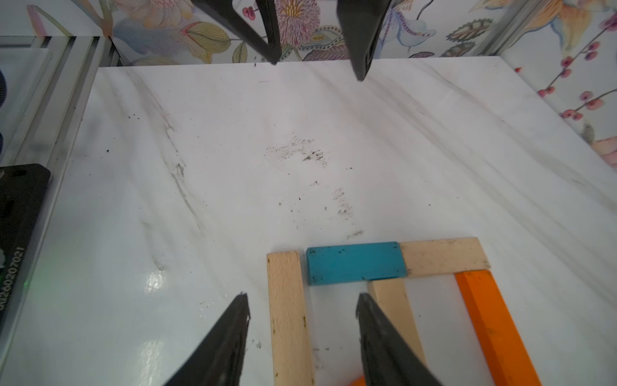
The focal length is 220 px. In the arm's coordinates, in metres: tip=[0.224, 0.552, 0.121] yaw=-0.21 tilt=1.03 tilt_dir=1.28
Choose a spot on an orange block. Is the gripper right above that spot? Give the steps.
Orange block: pixel (513, 372)
Spot straight below the gripper: (287, 318)
Error right in the image ≈ 0.182 m
Error up in the image ≈ -0.032 m
Image right, in the arm's axes = (cos(yaw), sin(yaw)) = (cos(-0.21), sin(-0.21)) = (0.978, -0.208)
Image up, in the arm's axes = (-sin(yaw), cos(yaw)) = (0.208, 0.978)
Move = error right * image right + error up * image up = 0.182 * (0.978, -0.208) + (-0.032) * (0.208, 0.978) = (0.171, -0.069) m
Goal = tip + move = (0.224, 0.552) + (0.171, -0.069) = (0.395, 0.483) m
Distance to move = sqrt(0.171^2 + (-0.069)^2) = 0.184 m
Lined up (within 0.02 m)? 0.184 >= 0.02, so no
